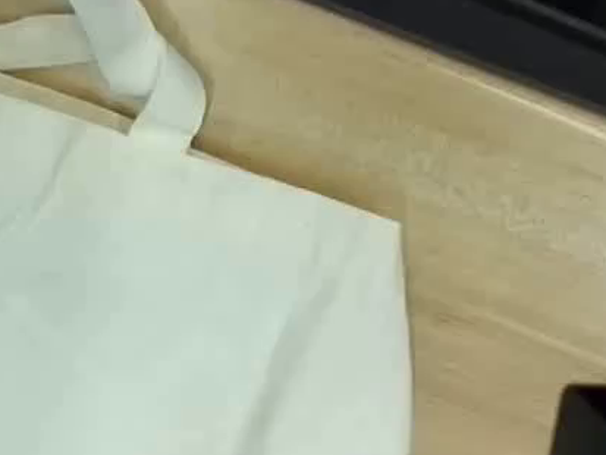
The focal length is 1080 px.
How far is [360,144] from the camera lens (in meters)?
0.451

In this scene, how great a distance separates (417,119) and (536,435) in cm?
14.9

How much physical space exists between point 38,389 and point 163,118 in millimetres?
125

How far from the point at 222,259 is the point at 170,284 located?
0.023 metres

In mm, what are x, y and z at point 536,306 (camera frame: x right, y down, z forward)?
(93, 33, 473)

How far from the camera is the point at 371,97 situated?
17.58 inches

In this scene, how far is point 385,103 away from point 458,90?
0.091ft

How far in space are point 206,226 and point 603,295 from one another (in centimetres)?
16.4

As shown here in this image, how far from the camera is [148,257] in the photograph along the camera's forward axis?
43.7 centimetres

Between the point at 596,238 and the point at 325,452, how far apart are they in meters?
0.138

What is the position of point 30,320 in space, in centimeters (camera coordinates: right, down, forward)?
(-11.3, 3.9, 43.9)

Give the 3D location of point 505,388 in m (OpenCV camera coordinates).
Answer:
(0.084, 0.069, 0.483)

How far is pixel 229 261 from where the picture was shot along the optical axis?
0.436 m

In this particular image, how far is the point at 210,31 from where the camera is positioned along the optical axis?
43.8cm

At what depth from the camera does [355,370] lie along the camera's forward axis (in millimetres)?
433

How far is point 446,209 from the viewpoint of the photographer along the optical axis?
1.509 ft

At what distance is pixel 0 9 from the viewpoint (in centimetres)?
43.5

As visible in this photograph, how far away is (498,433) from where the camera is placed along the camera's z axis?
1.609 feet
